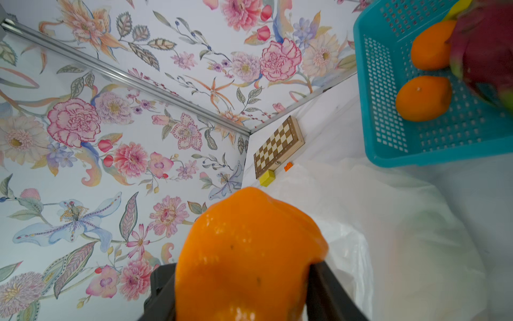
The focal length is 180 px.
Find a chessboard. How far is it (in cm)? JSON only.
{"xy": [286, 141], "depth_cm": 63.0}
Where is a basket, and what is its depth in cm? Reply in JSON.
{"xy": [378, 29], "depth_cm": 40.9}
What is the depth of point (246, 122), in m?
0.947
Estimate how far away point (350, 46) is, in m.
0.495
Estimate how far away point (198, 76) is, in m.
0.699
